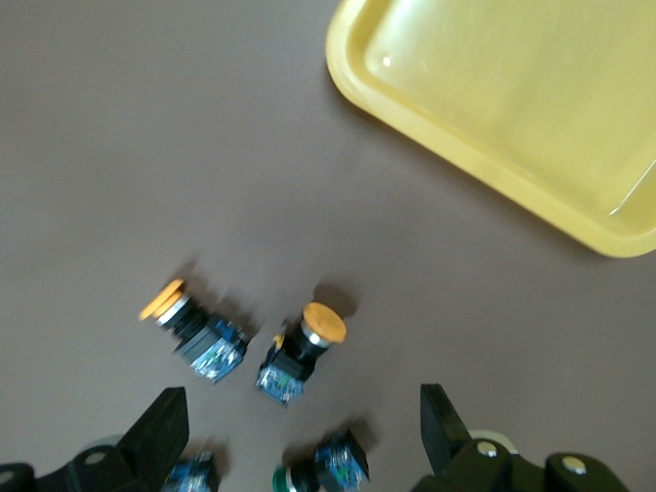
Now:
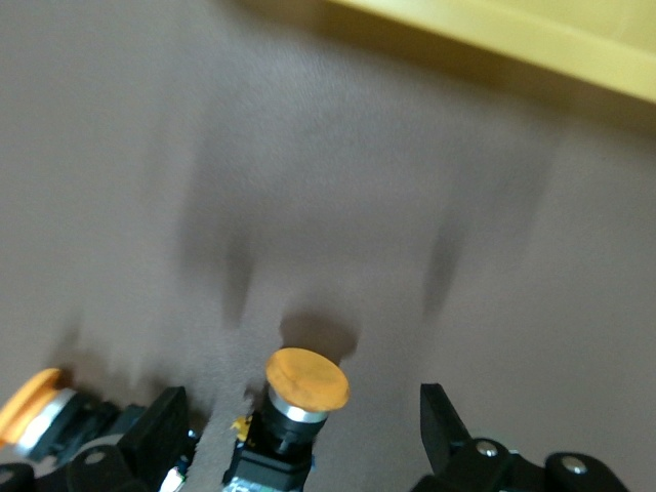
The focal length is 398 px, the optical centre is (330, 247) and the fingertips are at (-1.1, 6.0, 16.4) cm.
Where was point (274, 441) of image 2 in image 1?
[297, 351]
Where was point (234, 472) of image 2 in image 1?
[271, 362]
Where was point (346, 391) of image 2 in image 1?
[345, 334]
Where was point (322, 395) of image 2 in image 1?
[332, 332]
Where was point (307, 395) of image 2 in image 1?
[324, 330]
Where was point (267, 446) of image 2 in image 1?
[292, 353]
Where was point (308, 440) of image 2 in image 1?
[315, 356]
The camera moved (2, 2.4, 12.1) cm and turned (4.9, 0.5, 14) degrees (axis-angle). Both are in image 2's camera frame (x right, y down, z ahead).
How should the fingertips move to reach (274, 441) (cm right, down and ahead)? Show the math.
Match in image 1: (297, 351)
Lens distortion: small
With the camera's turn undone = (297, 351) rotated by (-4.9, -0.5, -14) degrees = (324, 394)
Parallax in x = 324 − 274 = 50 px
Pixels from centre = 324 − 330 = -6 px
Depth = (focal length × move right − pixels from centre × move ahead) / parallax = (398 × 2 − (-6) × 12.1) / 50 = (796 − (-72.6)) / 50 = 868.6 / 50 = 17.4 cm
Right of the camera = (x − centre x) × depth / focal length = (274 − 330) × 17.4 / 398 = -2.4 cm
Down from the camera = (y − centre y) × depth / focal length = (441 − 247) × 17.4 / 398 = 8.5 cm
Offset = (right, down, depth) − fingertips = (-2.4, 8.5, 17.4) − (-1.1, 6.0, 16.4) = (-1.3, 2.5, 1.0) cm
Between the fingers? no
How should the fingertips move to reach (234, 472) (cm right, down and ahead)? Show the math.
Match in image 1: (271, 362)
Lens distortion: small
With the camera's turn undone = (271, 362) rotated by (-4.9, -0.5, -14) degrees = (300, 412)
Parallax in x = 300 − 234 = 66 px
Pixels from centre = 300 − 330 = -30 px
Depth = (focal length × move right − pixels from centre × move ahead) / parallax = (398 × 2 − (-30) × 12.1) / 66 = (796 − (-363)) / 66 = 1159 / 66 = 17.6 cm
Right of the camera = (x − centre x) × depth / focal length = (234 − 330) × 17.6 / 398 = -4.2 cm
Down from the camera = (y − centre y) × depth / focal length = (472 − 247) × 17.6 / 398 = 9.9 cm
Offset = (right, down, depth) − fingertips = (-4.2, 9.9, 17.6) − (-1.1, 6.0, 16.4) = (-3.1, 3.9, 1.2) cm
Between the fingers? no
